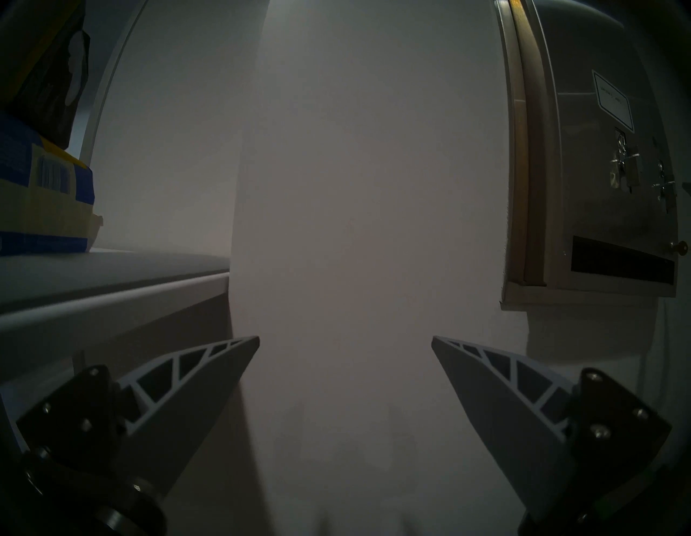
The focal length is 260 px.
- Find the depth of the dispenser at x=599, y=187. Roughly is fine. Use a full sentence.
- From the lens, the dispenser at x=599, y=187 is about 0.23 m away.
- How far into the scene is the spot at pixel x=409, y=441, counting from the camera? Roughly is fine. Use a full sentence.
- The spot at pixel x=409, y=441 has a depth from the camera of 0.27 m.
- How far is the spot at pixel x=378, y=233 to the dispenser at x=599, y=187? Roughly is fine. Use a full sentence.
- A straight line from the spot at pixel x=378, y=233 to the dispenser at x=599, y=187 would be 0.24 m long.
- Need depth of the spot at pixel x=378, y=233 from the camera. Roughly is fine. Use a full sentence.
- The distance between the lens and the spot at pixel x=378, y=233 is 0.26 m.
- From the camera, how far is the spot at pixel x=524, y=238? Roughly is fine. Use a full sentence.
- Seen from the camera, the spot at pixel x=524, y=238 lies at a depth of 0.27 m.
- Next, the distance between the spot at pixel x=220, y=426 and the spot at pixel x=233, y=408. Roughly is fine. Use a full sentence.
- The actual distance between the spot at pixel x=220, y=426 and the spot at pixel x=233, y=408 is close to 0.03 m.
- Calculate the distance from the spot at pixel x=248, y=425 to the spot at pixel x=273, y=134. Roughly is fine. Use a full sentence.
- The straight-line distance between the spot at pixel x=248, y=425 and the spot at pixel x=273, y=134 is 0.29 m.
